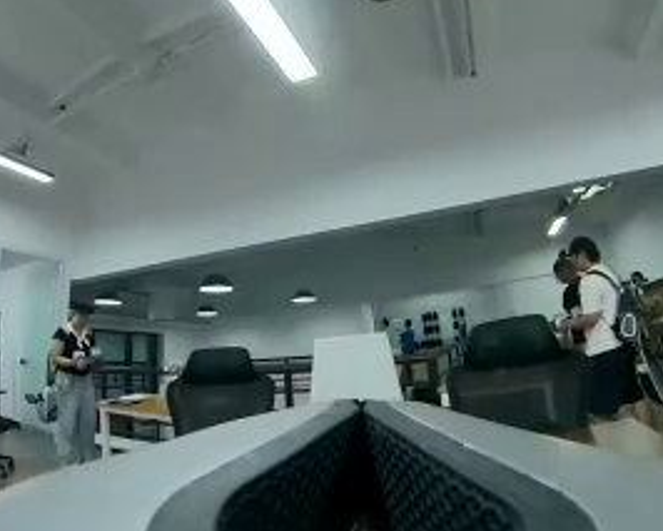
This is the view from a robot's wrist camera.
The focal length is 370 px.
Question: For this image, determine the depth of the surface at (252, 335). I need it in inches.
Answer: Approx. 224.2 in

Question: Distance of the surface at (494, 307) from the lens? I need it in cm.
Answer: Approx. 483.9 cm

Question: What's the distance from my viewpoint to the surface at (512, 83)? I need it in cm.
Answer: Approx. 298.8 cm

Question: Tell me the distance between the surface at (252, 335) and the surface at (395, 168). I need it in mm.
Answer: Approx. 3548 mm

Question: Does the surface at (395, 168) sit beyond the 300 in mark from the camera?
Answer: Nope

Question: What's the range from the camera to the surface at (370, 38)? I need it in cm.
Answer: Approx. 297.6 cm

